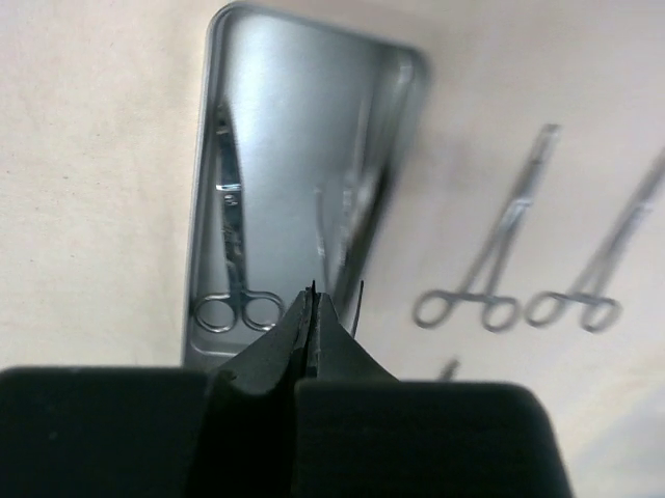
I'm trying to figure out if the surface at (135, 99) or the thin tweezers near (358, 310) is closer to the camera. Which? surface at (135, 99)
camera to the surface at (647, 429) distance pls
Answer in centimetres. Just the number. 37.4
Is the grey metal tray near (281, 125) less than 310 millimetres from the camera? Yes
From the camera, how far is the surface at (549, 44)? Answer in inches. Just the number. 7.4
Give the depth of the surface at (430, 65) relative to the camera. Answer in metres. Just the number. 0.187
